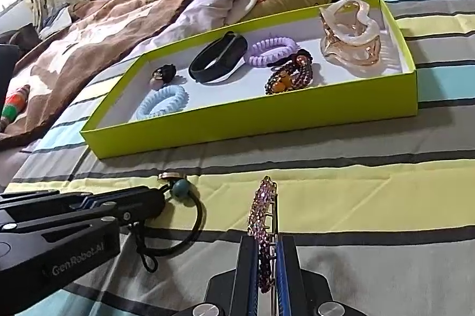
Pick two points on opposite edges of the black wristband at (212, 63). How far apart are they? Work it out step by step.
Physical size ~ 6.4 cm
Edges: (195, 80), (243, 37)
Size in the image = sqrt((243 - 195)**2 + (80 - 37)**2) = 64 px
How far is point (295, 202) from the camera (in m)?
0.185
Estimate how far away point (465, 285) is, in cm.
11.9
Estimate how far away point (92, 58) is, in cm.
72.6
